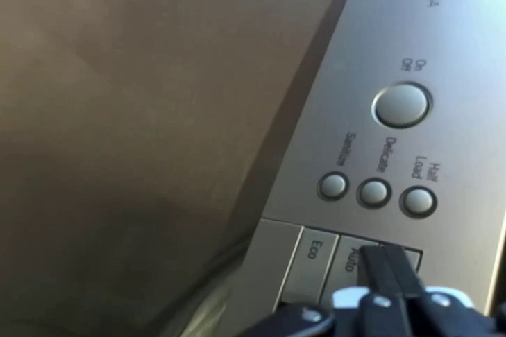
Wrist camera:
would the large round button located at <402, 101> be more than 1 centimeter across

yes

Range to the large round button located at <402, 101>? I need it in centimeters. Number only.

20.9

